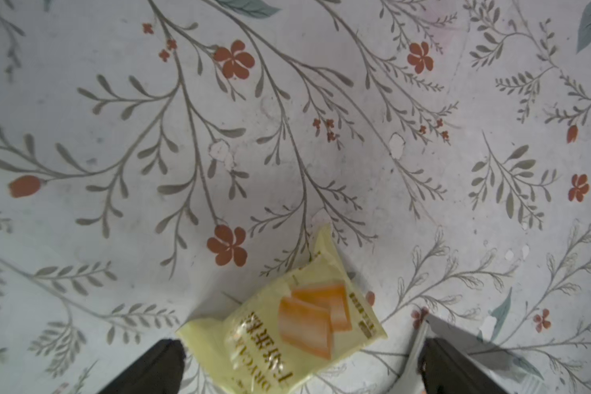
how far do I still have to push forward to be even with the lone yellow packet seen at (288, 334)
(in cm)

1.1 centimeters.

